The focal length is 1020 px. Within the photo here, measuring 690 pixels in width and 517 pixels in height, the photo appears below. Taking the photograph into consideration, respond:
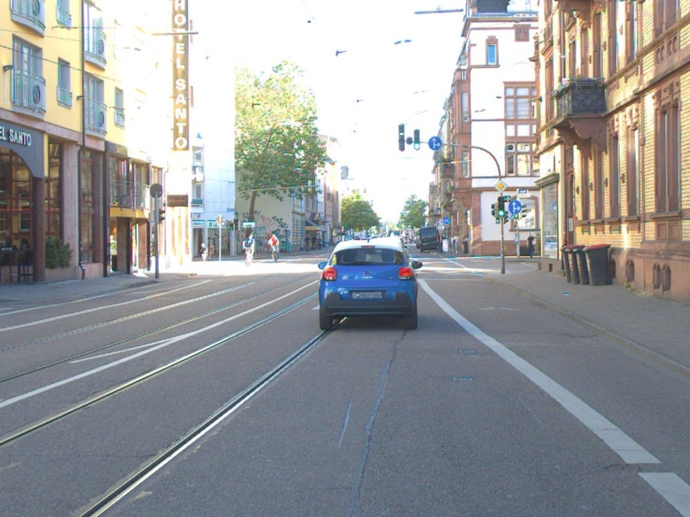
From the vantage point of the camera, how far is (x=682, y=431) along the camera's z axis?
8.16 metres

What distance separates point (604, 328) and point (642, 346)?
2.60 m

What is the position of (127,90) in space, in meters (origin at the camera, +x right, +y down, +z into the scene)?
(-9.54, -7.03, 45.37)

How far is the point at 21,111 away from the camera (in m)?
32.7

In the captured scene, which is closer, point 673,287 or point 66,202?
point 673,287

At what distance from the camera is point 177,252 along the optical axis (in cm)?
5588

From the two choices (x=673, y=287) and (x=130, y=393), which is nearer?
(x=130, y=393)

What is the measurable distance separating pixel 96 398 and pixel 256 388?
5.51ft

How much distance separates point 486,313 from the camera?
21415mm

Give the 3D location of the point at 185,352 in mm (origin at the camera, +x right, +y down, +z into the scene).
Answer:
(-2242, 1258, 14615)

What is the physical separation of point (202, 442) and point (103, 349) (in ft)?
26.1

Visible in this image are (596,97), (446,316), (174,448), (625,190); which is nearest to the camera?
(174,448)

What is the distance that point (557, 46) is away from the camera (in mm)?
36803

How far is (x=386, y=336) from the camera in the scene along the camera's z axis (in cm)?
1630

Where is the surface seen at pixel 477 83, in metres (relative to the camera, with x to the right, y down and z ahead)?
(9.87, -12.44, 75.42)

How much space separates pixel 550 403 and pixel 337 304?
24.3ft

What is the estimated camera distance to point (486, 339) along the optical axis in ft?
52.1

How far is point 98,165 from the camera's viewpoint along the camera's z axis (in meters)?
42.0

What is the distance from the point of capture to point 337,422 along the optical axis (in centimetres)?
873

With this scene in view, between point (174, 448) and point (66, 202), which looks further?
point (66, 202)

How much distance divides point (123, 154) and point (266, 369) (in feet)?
109

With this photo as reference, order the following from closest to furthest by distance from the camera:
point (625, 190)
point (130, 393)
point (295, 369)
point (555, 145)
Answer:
point (130, 393)
point (295, 369)
point (625, 190)
point (555, 145)

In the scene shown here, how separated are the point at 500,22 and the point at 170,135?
1262 inches
